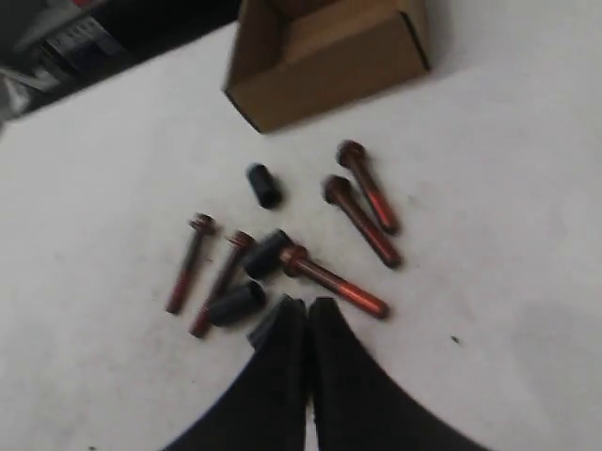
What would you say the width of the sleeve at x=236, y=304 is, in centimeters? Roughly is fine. 2 centimeters.
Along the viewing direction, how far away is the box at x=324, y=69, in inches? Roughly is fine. 13 inches.
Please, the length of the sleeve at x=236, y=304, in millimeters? 39 millimeters.
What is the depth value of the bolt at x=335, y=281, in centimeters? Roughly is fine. 26 centimeters.
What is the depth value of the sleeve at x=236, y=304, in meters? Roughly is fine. 0.28 meters.
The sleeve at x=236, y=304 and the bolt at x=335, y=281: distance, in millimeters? 65 millimeters.
